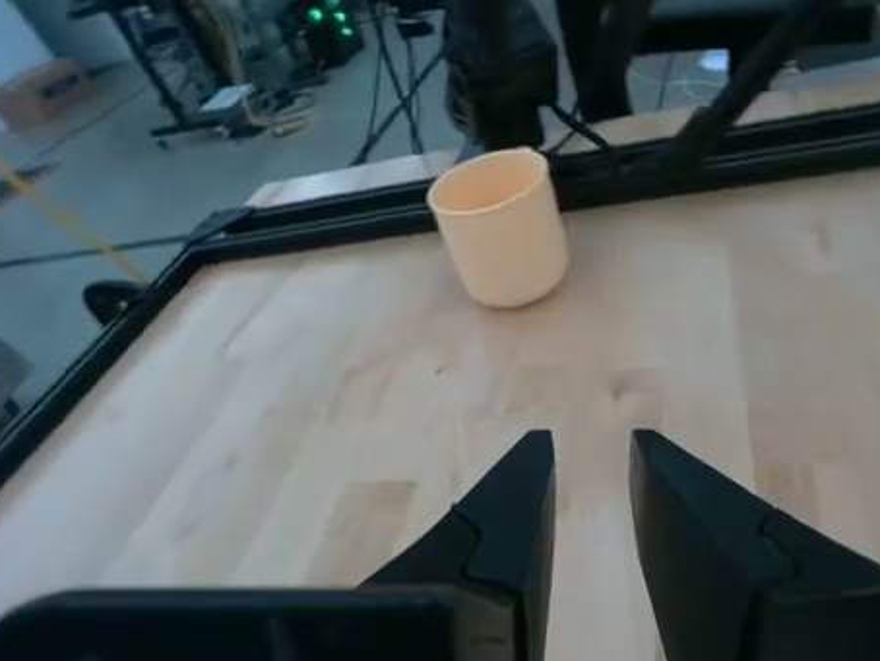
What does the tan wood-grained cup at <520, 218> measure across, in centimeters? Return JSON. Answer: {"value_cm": 8.0}
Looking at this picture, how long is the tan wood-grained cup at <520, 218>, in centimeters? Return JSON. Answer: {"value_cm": 11.4}
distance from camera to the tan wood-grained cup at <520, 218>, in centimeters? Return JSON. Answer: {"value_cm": 41.9}
